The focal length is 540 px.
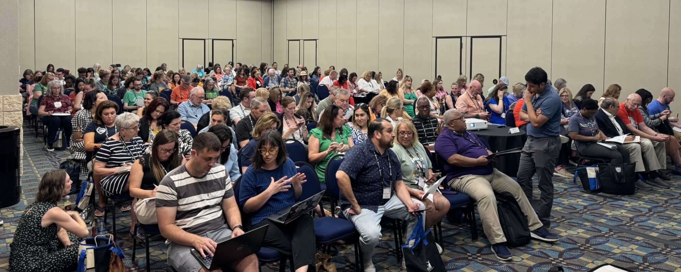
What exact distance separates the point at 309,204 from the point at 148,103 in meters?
5.22

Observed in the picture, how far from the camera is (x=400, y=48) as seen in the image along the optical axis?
57.8 feet

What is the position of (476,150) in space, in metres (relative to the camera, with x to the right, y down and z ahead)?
(1.25, 0.13, 4.94)

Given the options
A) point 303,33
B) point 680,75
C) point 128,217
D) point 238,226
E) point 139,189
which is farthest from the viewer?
point 303,33

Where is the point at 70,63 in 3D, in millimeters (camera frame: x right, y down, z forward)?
(-9406, -2534, 18750)

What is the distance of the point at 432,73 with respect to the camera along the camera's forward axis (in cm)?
1650

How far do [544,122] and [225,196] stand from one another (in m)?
3.13

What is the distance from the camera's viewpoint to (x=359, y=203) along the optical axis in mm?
4141

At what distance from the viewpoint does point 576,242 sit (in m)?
4.87

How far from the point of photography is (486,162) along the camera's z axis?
15.8 ft

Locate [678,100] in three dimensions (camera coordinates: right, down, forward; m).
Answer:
(6.83, -0.71, 10.88)

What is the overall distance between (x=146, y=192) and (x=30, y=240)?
0.82 meters

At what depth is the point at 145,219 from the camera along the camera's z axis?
377 centimetres

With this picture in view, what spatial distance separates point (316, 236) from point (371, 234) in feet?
1.33

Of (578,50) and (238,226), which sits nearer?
(238,226)

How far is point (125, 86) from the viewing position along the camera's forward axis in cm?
1068

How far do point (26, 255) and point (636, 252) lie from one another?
15.6 feet

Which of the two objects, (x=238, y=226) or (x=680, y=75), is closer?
(x=238, y=226)

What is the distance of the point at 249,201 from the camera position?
358 cm

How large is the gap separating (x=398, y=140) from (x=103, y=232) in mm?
2718

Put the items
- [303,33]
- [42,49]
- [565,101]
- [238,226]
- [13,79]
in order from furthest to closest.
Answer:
[303,33] > [42,49] > [565,101] > [13,79] > [238,226]

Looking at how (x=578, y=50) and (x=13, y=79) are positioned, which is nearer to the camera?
(x=13, y=79)

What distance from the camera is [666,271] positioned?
13.8ft
